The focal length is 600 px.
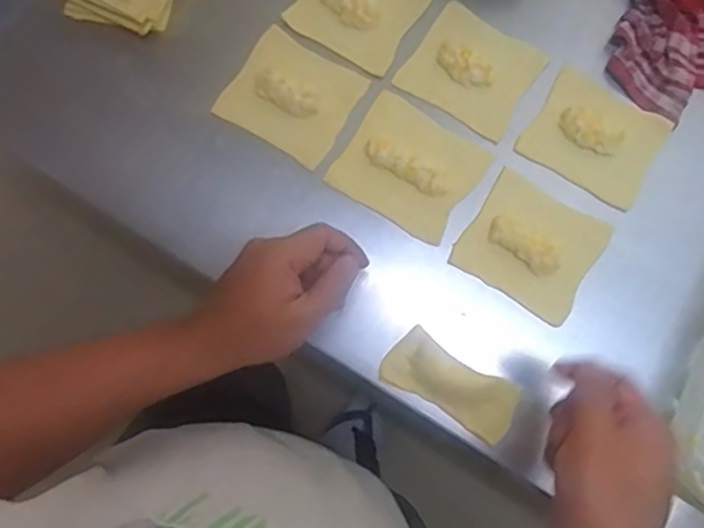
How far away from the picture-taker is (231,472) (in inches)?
16.15

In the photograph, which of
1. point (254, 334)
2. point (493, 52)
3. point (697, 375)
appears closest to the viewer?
point (254, 334)

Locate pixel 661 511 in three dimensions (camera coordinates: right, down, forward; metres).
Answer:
(0.173, 0.137, 0.337)

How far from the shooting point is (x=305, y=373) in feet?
4.598

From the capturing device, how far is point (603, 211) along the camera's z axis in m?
0.509

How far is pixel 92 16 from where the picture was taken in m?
0.555

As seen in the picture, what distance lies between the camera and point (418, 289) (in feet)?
1.678

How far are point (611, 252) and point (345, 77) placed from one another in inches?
11.02

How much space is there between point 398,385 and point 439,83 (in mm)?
268

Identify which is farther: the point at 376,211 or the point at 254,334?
the point at 376,211

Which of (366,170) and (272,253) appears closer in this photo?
(272,253)

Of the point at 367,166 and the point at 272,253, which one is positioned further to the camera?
the point at 367,166

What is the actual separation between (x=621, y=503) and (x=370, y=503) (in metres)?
0.196

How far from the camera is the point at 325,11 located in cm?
54.2

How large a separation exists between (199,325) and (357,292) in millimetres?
143

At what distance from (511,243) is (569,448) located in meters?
0.194

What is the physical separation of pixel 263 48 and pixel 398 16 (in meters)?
0.129

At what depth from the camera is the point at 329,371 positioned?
54.92 inches

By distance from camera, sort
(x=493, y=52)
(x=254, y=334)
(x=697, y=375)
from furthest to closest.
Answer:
1. (x=493, y=52)
2. (x=697, y=375)
3. (x=254, y=334)

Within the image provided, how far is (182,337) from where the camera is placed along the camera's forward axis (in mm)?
422

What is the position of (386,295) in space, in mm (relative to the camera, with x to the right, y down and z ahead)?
(30, 25, 512)

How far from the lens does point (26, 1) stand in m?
0.591

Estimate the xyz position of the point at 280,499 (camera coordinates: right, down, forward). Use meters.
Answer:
(-0.043, 0.145, 0.391)
